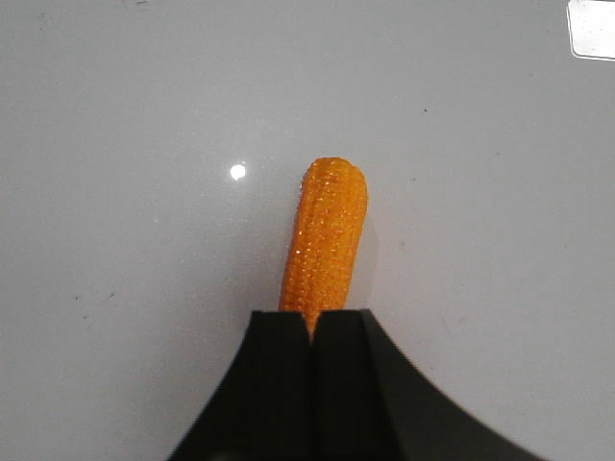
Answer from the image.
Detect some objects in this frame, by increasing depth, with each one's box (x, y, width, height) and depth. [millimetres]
1. orange toy corn cob: [280, 158, 88, 175]; 294 mm
2. white rectangular object: [567, 0, 48, 61]; 412 mm

